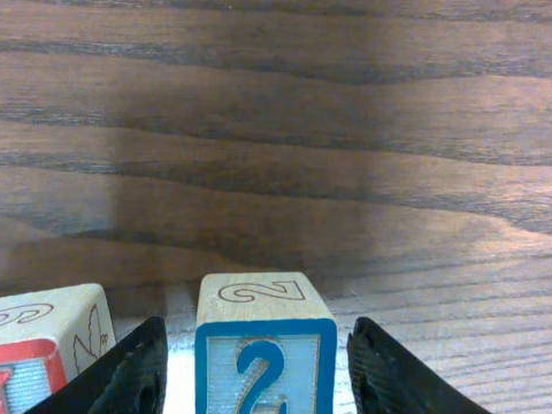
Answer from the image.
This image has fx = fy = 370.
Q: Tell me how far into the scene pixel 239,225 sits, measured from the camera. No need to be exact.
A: Roughly 10 centimeters
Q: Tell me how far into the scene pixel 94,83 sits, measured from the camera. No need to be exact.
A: Roughly 9 centimeters
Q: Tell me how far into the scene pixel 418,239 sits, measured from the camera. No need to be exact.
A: Roughly 11 centimeters
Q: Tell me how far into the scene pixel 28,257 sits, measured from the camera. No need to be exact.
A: Roughly 10 centimeters
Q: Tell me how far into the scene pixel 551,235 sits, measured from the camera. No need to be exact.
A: Roughly 12 centimeters
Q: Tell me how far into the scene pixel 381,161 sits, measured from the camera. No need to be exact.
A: Roughly 11 centimeters
